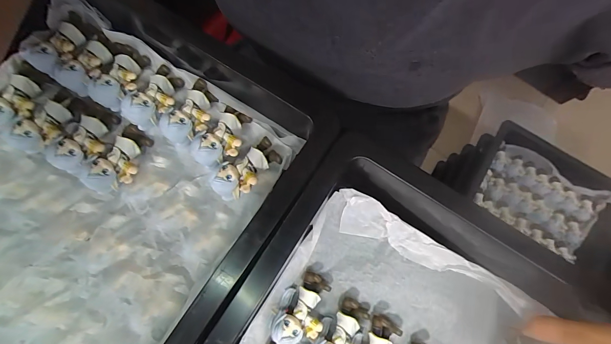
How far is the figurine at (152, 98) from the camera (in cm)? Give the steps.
Opposite edges: (130, 122), (177, 77)
Real size ~ 6.1 cm
Size in pixels = sqrt((177 - 130)**2 + (122 - 77)**2) = 65 px
Focal length ~ 310 px
Depth = focal length * real size / size in pixels = 310 * 6.1 / 65 = 29.1 cm
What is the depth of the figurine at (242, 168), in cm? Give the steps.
Opposite edges: (215, 192), (274, 150)
Real size ~ 6.3 cm
Size in pixels = sqrt((274 - 215)**2 + (192 - 150)**2) = 72 px
Depth = focal length * real size / size in pixels = 310 * 6.3 / 72 = 27.1 cm
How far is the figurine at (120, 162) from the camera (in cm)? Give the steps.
Opposite edges: (91, 189), (146, 135)
Real size ~ 6.7 cm
Size in pixels = sqrt((146 - 91)**2 + (189 - 135)**2) = 77 px
Depth = focal length * real size / size in pixels = 310 * 6.7 / 77 = 27.0 cm
